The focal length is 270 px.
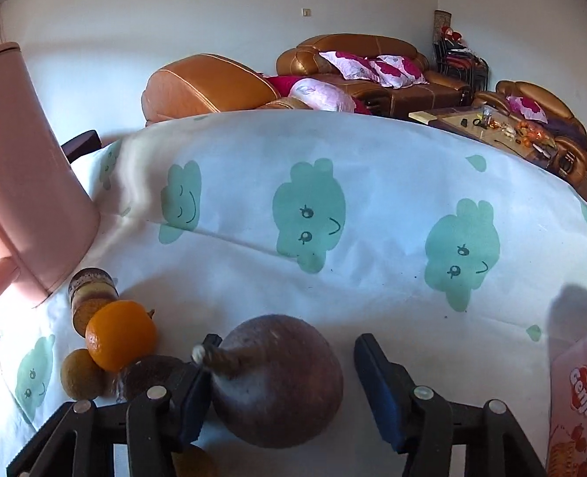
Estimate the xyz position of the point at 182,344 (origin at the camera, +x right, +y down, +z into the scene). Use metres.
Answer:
(-0.057, 0.053, 0.121)

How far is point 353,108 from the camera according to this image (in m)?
1.10

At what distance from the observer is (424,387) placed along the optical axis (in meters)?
0.07

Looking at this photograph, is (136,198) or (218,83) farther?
(218,83)

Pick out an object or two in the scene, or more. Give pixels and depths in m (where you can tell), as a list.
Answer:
- pink tin box (582, 429)
- stem (224, 361): 0.070 m

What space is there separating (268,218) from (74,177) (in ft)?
0.62

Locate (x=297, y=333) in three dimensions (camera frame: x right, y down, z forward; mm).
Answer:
(1, 30, 81)

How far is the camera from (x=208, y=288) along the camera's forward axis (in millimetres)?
145

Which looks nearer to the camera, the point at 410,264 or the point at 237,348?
the point at 237,348

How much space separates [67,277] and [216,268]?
0.470ft

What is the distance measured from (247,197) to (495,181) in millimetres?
150

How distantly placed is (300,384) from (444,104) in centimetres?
295.9

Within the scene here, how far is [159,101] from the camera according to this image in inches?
44.47

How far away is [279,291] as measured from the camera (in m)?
0.14

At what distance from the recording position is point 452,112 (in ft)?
4.48

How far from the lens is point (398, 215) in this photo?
0.14 metres

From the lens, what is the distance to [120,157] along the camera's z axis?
0.20 meters
